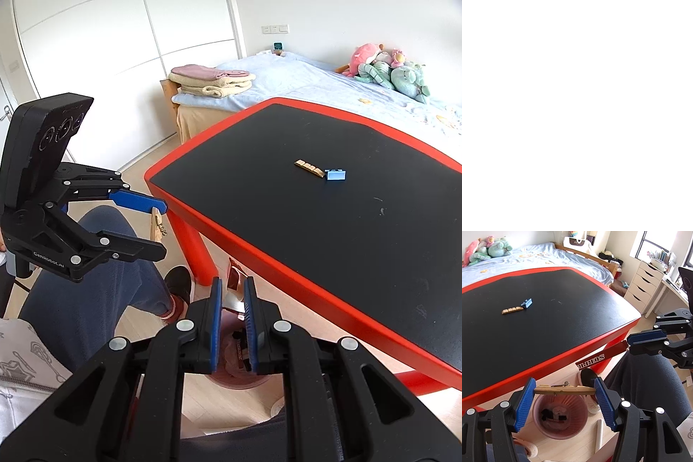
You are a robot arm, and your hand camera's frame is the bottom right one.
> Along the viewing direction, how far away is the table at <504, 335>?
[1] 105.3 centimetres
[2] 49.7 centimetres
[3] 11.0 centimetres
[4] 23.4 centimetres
[4] 23.4 centimetres
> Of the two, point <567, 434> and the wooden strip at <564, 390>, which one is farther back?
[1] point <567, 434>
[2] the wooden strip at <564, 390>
[1] point <567, 434>
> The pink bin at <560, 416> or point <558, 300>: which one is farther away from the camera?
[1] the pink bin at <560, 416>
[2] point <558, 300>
[1] the pink bin at <560, 416>
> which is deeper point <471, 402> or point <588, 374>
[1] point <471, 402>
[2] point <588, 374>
[2] point <588, 374>
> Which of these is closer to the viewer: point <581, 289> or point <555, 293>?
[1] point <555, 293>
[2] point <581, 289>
[1] point <555, 293>
